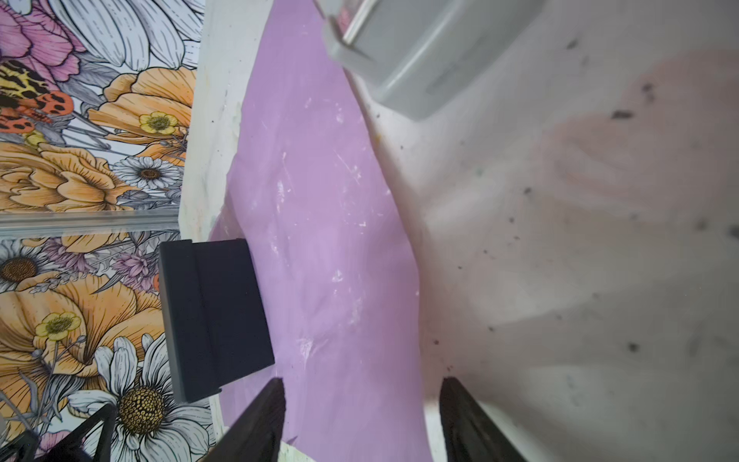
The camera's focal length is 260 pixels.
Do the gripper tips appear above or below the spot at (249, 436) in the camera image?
The gripper tips appear above the spot at (249, 436) in the camera image.
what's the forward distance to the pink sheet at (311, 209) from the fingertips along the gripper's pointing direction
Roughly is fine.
Looking down the gripper's axis, the fingertips are behind the pink sheet at (311, 209) by 10 cm.
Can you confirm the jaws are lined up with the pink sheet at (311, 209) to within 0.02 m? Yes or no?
no
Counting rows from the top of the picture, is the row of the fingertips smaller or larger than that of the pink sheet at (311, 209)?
The row number is larger for the fingertips.
